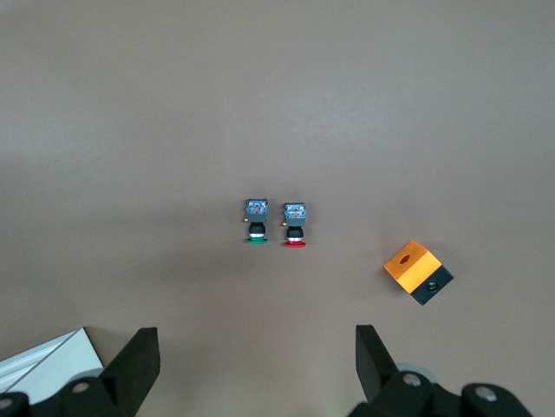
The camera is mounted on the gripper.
| fingertips to the red button @ 296,228 | 43.0 centimetres |
